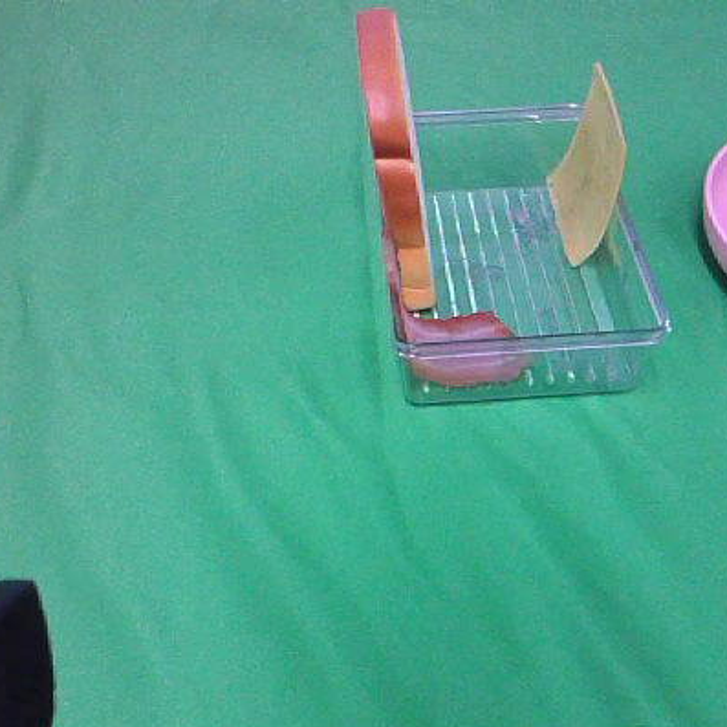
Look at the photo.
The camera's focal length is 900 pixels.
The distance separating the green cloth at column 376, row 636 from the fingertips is 0.27 m.
